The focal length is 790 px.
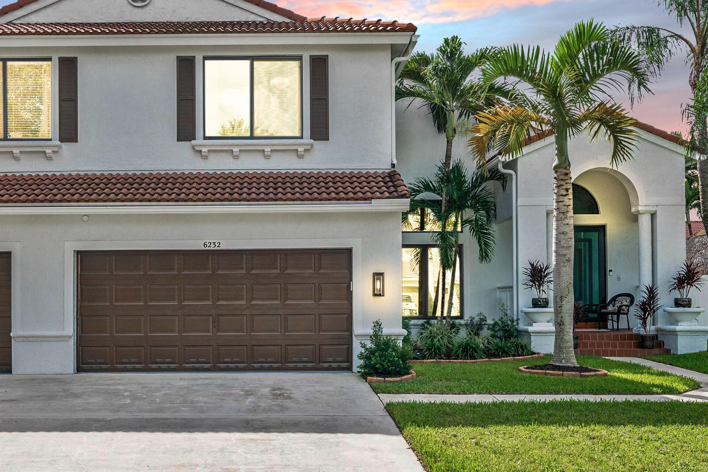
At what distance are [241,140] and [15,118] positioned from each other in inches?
172

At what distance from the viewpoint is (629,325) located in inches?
748

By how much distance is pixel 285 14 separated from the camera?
54.9ft

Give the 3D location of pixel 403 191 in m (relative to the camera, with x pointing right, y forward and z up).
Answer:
(0.85, 13.75, 0.78)

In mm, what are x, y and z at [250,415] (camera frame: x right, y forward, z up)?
(-1351, 10222, -2318)

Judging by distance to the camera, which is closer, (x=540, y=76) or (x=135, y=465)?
(x=135, y=465)

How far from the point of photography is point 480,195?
1809 centimetres

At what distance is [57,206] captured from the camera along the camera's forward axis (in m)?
13.1

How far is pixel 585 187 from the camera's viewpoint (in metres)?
19.5

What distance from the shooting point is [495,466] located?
25.6ft

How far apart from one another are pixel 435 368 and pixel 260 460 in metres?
6.82

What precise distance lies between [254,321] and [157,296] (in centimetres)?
180

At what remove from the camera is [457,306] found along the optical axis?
18.5 m

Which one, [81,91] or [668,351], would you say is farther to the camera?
[668,351]

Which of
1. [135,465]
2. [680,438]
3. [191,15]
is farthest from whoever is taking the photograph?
[191,15]

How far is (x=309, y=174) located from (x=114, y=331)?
15.0ft

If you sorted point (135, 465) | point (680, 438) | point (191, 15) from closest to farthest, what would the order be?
point (135, 465) → point (680, 438) → point (191, 15)

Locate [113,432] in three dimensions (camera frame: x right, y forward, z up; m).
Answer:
(-2.84, 9.15, -2.31)

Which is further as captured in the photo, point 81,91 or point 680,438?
point 81,91

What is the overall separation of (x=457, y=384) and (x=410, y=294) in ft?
19.1

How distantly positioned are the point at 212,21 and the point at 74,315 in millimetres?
6906

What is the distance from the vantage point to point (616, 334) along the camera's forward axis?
17918 millimetres

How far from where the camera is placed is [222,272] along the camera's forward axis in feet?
45.7
